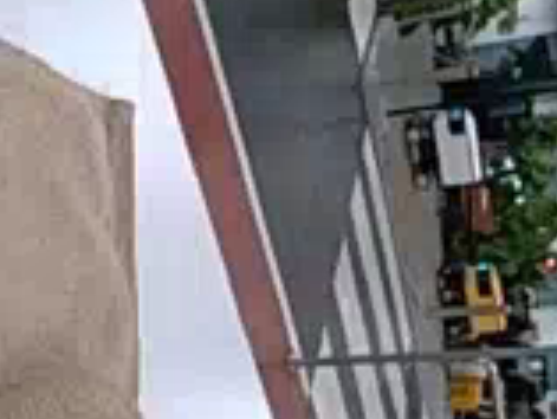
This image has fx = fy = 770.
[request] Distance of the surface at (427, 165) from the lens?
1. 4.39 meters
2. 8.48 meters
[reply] 2. 8.48 meters
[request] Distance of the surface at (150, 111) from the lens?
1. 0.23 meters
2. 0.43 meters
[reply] 2. 0.43 meters
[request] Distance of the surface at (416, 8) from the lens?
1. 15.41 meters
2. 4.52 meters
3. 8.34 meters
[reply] 3. 8.34 meters
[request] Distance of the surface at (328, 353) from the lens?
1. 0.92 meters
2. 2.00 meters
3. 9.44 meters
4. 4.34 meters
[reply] 4. 4.34 meters
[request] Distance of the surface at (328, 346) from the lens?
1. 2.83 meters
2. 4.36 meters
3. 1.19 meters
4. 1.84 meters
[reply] 2. 4.36 meters
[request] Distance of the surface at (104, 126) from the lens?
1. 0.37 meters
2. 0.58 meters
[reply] 1. 0.37 meters
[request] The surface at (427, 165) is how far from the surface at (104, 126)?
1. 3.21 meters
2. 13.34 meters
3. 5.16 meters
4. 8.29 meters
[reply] 4. 8.29 meters
